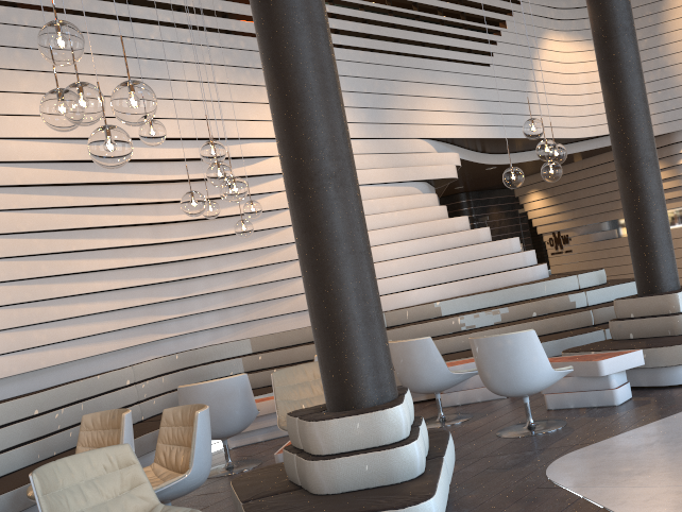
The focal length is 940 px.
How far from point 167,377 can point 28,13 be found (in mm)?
3593

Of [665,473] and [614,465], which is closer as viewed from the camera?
[665,473]

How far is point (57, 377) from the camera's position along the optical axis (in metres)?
7.92

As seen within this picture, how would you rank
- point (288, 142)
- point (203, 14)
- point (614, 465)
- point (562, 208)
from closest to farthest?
point (288, 142) < point (614, 465) < point (203, 14) < point (562, 208)

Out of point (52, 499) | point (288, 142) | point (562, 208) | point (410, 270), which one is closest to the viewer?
point (52, 499)

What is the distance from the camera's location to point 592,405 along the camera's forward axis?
7.21 metres

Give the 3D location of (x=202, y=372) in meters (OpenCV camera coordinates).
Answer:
(-1.41, 1.19, 9.62)

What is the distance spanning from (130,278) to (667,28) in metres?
10.7

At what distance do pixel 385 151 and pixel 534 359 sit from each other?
512 cm

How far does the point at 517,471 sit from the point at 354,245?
6.47ft

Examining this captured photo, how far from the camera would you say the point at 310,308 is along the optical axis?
475cm

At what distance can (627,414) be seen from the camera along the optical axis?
6.69 meters

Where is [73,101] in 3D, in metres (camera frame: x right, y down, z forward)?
(-1.00, -0.58, 3.61)

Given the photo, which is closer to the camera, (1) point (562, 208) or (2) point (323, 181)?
(2) point (323, 181)

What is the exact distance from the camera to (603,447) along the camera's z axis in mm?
5794

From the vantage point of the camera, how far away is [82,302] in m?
8.08

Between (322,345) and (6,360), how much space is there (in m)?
3.53

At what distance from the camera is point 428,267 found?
33.9ft

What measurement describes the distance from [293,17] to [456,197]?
16890 millimetres

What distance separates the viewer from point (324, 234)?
465 cm

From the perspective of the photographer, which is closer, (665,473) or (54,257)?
(665,473)

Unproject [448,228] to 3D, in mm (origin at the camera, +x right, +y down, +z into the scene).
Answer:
(1255, -313, 10861)

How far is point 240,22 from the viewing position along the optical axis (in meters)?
9.60
